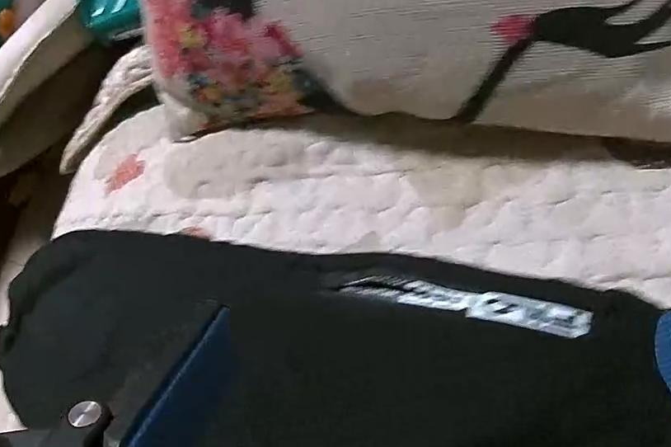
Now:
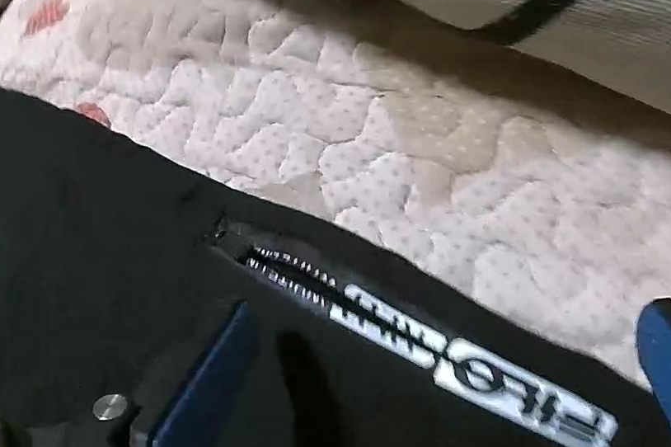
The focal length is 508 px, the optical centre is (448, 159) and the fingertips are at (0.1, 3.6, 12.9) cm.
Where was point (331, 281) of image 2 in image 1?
[396, 283]
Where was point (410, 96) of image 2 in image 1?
[422, 170]
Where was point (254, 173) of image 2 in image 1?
[333, 242]
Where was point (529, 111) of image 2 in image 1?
[498, 160]
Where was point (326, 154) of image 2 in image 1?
[378, 218]
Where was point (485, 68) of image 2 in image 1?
[465, 142]
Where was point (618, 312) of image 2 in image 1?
[582, 262]
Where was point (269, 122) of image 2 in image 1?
[335, 208]
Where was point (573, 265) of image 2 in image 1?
[549, 243]
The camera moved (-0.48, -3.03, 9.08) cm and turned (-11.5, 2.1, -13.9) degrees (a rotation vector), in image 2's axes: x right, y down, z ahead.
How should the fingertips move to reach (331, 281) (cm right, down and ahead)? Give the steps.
In image 1: (396, 283)
Lens distortion: small
With the camera's turn undone = (396, 283) rotated by (11.5, -2.1, 13.9) degrees = (363, 162)
Parallax in y = 162 - 281 = -119 px
Pixels from centre = 162 - 159 = 3 px
Depth = (focal length · move down - pixels from centre · move ahead) / parallax = (508 · (-3.03) - 3 · 9.08) / (-119) = (-1539.24 - 27.24) / (-119) = -1566.48 / (-119) = 13.2 cm
Right of the camera = (x - centre x) · depth / focal length = (331 - 448) · 13.2 / 508 = -3.0 cm
Down from the camera = (y - centre y) · depth / focal length = (281 - 159) · 13.2 / 508 = 3.2 cm
From the fingertips = (right, down, depth) - fingertips = (-3.0, 3.2, 13.2) - (0.1, 3.6, 12.9) = (-3.1, -0.4, 0.3) cm
Is that point where the fingertips would close? maybe
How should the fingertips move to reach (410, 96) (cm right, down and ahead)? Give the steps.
In image 1: (422, 170)
Lens distortion: small
With the camera's turn undone = (422, 170) rotated by (11.5, -2.1, 13.9) degrees = (413, 59)
Parallax in y = 59 - 96 = -37 px
Pixels from centre = 59 - 159 = -100 px
Depth = (focal length · move down - pixels from centre · move ahead) / parallax = (508 · (-3.03) - (-100) · 9.08) / (-37) = (-1539.24 - (-908)) / (-37) = -631.24 / (-37) = 17.1 cm
Right of the camera = (x - centre x) · depth / focal length = (410 - 448) · 17.1 / 508 = -1.3 cm
Down from the camera = (y - centre y) · depth / focal length = (96 - 159) · 17.1 / 508 = -2.1 cm
From the fingertips = (right, down, depth) - fingertips = (-1.3, -2.1, 17.1) - (0.1, 3.6, 12.9) = (-1.4, -5.7, 4.2) cm
Is that point where the fingertips would close? no
